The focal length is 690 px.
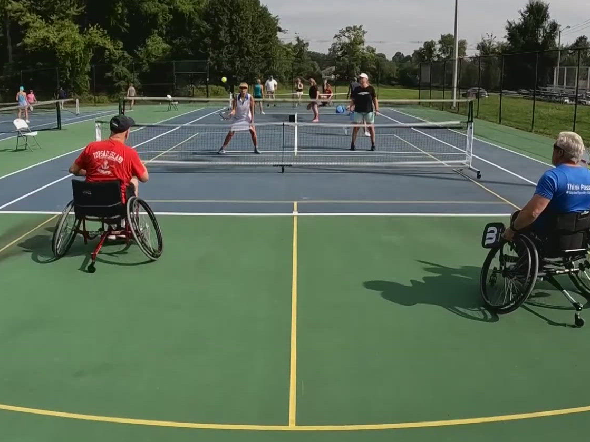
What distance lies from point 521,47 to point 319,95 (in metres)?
35.8

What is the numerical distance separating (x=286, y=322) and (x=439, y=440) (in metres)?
2.23

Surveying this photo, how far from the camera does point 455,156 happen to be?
683 inches

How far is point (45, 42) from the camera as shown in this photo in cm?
4760

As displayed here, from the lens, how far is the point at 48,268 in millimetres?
8039

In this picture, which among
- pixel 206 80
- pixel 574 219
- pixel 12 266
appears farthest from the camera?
pixel 206 80

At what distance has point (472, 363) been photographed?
5.58 metres

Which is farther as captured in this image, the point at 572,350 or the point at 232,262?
the point at 232,262

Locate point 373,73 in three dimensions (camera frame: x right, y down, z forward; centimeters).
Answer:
(864, -1623, 7571)

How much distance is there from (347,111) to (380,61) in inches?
2094

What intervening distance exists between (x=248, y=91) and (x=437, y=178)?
5.25 metres

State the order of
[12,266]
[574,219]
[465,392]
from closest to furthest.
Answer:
[465,392]
[574,219]
[12,266]

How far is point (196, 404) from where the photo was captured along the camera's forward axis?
4.97 metres

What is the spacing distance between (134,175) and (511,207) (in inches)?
248

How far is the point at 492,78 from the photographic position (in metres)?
52.9

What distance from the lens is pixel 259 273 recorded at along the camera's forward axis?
7.81 metres

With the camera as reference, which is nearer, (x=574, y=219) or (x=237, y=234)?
(x=574, y=219)

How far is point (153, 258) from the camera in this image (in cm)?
824

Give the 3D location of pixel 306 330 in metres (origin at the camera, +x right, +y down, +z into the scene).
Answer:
(0.11, 0.98, 6.26)

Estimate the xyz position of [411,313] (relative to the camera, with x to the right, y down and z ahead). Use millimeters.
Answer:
(1110, 881, 6627)

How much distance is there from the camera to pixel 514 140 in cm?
2151

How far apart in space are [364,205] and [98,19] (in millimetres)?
48242
